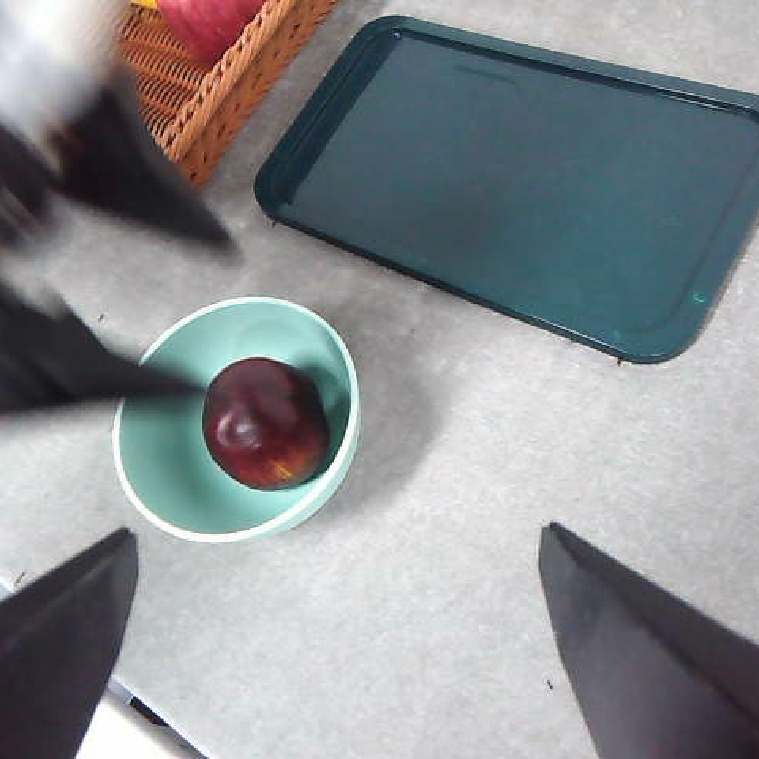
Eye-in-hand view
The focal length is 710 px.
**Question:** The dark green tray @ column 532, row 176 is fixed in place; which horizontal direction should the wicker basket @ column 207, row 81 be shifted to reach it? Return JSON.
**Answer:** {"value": "right"}

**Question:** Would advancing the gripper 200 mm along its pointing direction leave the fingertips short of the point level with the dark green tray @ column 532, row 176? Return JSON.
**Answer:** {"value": true}

